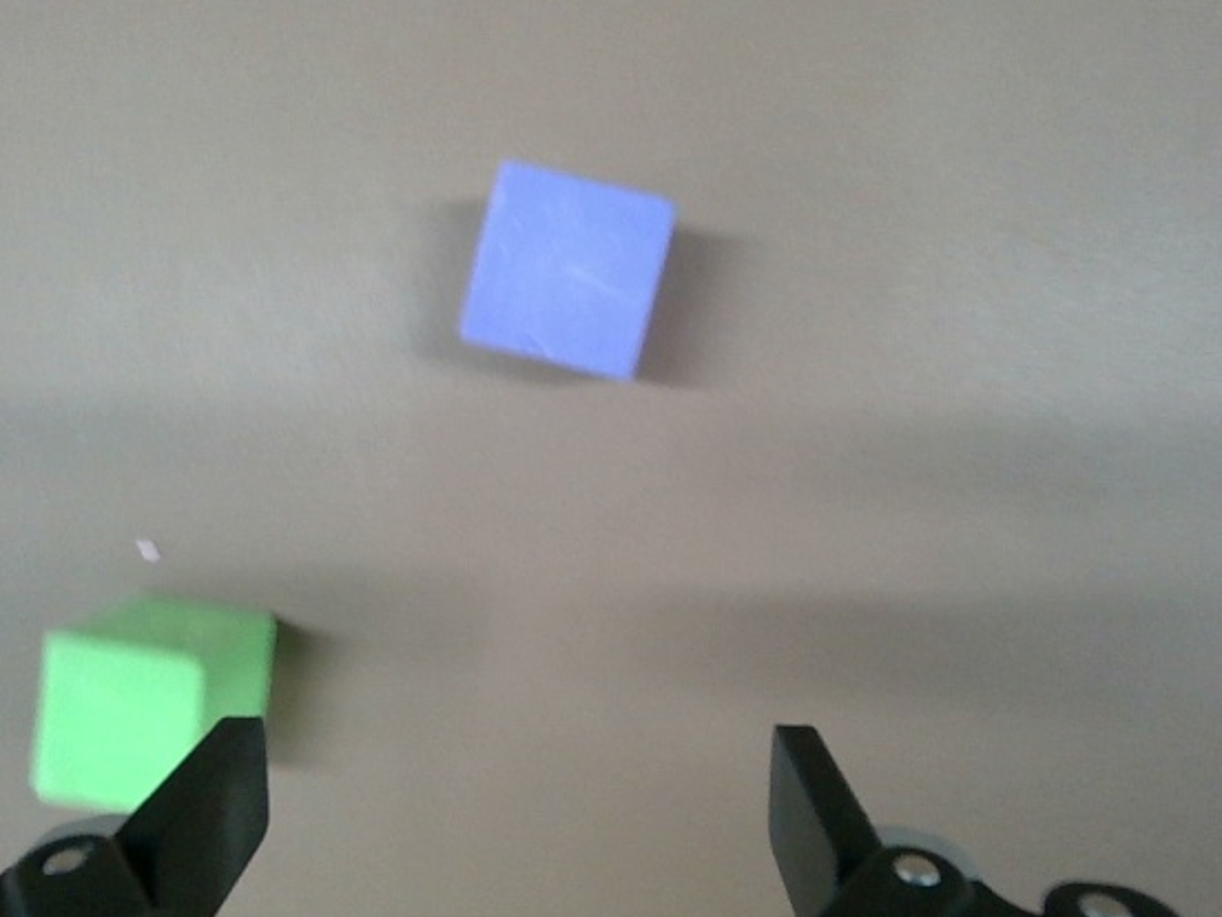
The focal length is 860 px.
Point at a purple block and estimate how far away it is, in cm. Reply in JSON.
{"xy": [574, 246], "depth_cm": 28.2}
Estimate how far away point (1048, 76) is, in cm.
31.4
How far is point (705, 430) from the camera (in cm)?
33.6
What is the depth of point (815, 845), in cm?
12.2
